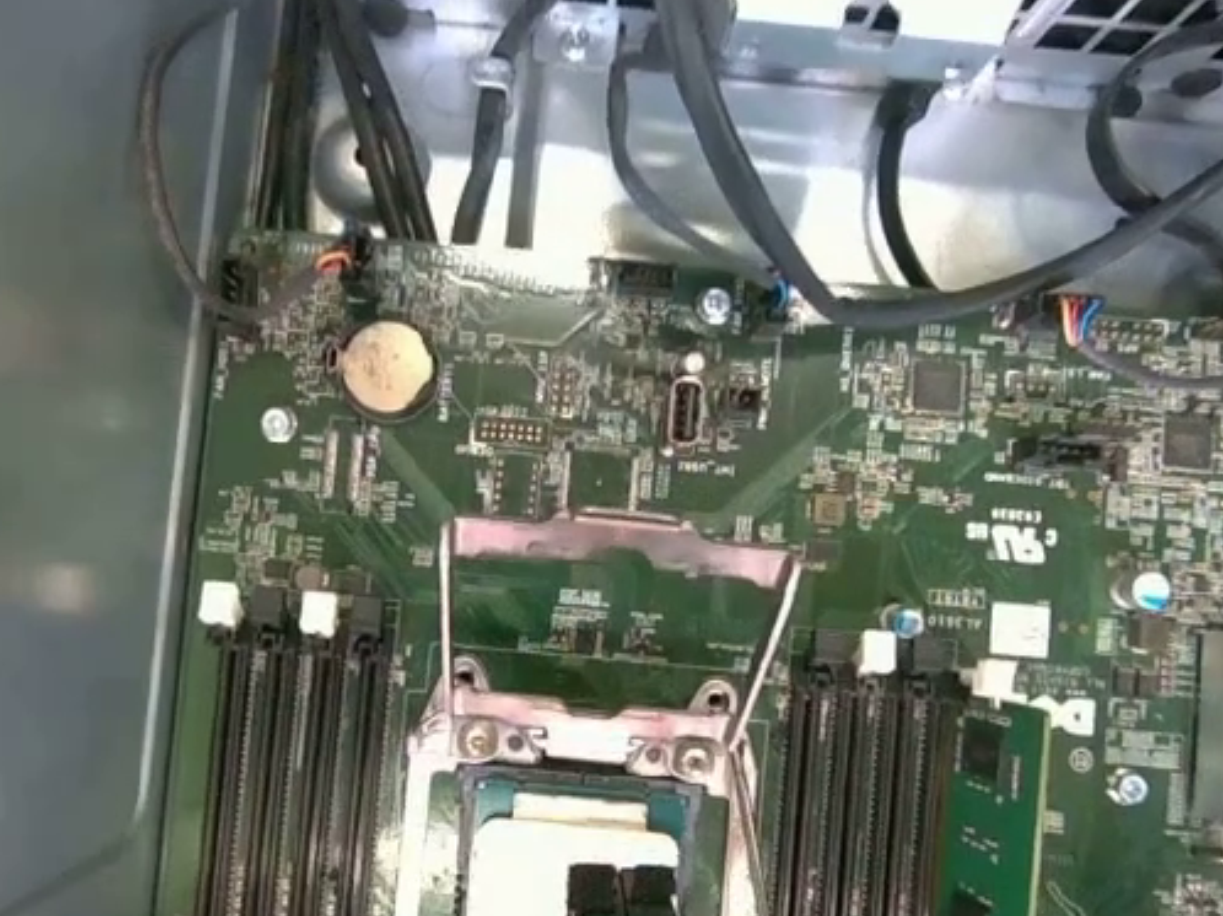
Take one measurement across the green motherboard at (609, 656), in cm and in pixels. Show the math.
True span: about 22.5 cm
Endpoints: (182, 656), (1199, 656)
Span in pixels = 1199 - 182 = 1017 px
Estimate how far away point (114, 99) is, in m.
0.166
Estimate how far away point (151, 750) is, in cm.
20.6
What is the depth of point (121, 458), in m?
0.182
